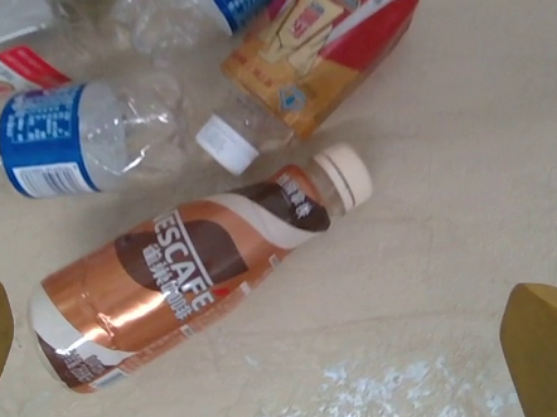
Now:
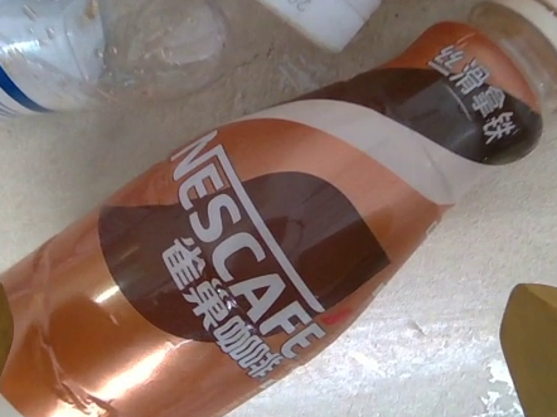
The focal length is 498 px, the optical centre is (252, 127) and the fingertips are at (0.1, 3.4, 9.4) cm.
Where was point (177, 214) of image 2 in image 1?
[152, 235]
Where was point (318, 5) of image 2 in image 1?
[227, 152]
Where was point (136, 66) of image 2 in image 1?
[143, 171]
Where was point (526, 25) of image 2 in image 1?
[321, 170]
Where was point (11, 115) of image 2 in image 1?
[80, 191]
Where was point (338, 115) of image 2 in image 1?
[234, 201]
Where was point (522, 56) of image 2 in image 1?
[318, 183]
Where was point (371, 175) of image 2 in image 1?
[246, 230]
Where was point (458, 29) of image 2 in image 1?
[292, 168]
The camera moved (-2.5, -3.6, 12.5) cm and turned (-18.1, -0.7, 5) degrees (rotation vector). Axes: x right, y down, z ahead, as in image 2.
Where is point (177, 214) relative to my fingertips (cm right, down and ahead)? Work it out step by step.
In image 1: (152, 235)
Lens distortion: small
Without the rotation = (152, 235) rotated by (18.1, 0.7, -5) degrees = (163, 84)
Parallax in y = 84 - 214 = -130 px
Pixels from centre = 84 - 127 = -43 px
Depth = (focal length · move down - pixels from centre · move ahead) / parallax = (498 · (-3.6) - (-43) · 12.5) / (-130) = (-1792.8 - (-537.5)) / (-130) = -1255.3 / (-130) = 9.7 cm
Right of the camera = (x - centre x) · depth / focal length = (177 - 252) · 9.7 / 498 = -1.5 cm
Down from the camera = (y - centre y) · depth / focal length = (214 - 127) · 9.7 / 498 = 1.7 cm
From the fingertips = (right, down, depth) - fingertips = (-1.5, 1.7, 9.7) - (0.1, 3.4, 9.4) = (-1.6, -1.7, 0.3) cm
Would the fingertips close on that exact spot? maybe
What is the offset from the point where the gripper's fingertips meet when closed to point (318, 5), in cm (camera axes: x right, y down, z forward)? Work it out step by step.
In image 1: (227, 152)
Lens distortion: small
Without the rotation = (227, 152) rotated by (18.1, 0.7, -5) degrees = (228, -6)
Parallax in x = 228 - 318 = -90 px
Pixels from centre = 228 - 252 = -24 px
Depth = (focal length · move right - pixels from centre · move ahead) / parallax = (498 · (-2.5) - (-24) · 12.5) / (-90) = (-1245 - (-300)) / (-90) = -945 / (-90) = 10.5 cm
Right of the camera = (x - centre x) · depth / focal length = (318 - 252) · 10.5 / 498 = 1.4 cm
Down from the camera = (y - centre y) · depth / focal length = (5 - 127) · 10.5 / 498 = -2.6 cm
From the fingertips = (right, down, depth) - fingertips = (1.4, -2.6, 10.5) - (0.1, 3.4, 9.4) = (1.3, -6.0, 1.1) cm
Would the fingertips close on that exact spot? no
